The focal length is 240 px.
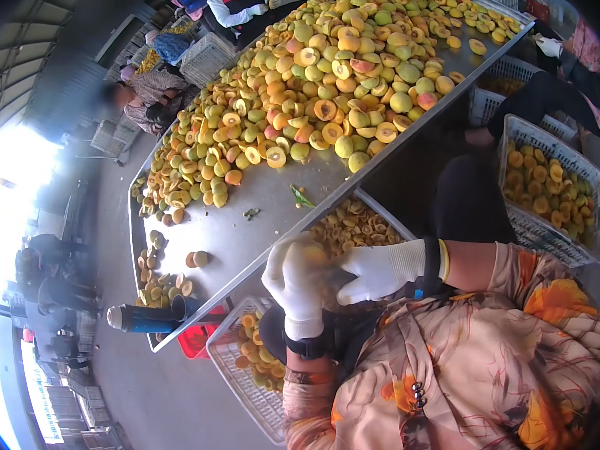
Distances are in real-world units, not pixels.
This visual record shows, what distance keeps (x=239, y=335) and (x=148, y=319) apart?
0.42 metres

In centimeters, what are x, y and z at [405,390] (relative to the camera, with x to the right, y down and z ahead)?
(11.7, 18.0, 19.0)

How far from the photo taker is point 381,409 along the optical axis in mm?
181

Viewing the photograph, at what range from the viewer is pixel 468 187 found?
1.262 feet

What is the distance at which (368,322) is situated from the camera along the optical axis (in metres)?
0.47

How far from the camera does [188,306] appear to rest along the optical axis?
0.68 metres

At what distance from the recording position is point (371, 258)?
28.6 cm

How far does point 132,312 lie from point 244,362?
50.3 centimetres

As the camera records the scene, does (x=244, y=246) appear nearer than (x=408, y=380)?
No

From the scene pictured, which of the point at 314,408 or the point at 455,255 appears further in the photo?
the point at 314,408

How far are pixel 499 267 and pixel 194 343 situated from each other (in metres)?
1.21

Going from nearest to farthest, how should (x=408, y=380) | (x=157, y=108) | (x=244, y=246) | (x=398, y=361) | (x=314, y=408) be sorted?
(x=408, y=380), (x=398, y=361), (x=314, y=408), (x=244, y=246), (x=157, y=108)

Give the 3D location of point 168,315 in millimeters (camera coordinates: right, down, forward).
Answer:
(-457, 314, 681)

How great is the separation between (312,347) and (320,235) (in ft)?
1.68

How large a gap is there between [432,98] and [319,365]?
2.095 feet

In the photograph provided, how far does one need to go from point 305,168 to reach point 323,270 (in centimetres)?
42.3

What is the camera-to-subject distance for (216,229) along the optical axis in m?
0.77

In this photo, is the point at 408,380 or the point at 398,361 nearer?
the point at 408,380

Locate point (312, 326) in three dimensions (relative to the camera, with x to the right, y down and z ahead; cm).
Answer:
(1.8, 14.5, 31.3)

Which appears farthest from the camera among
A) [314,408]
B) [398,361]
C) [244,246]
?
[244,246]

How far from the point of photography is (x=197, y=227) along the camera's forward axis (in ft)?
2.73

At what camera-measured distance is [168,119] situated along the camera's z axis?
1264mm

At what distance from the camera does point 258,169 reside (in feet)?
2.47
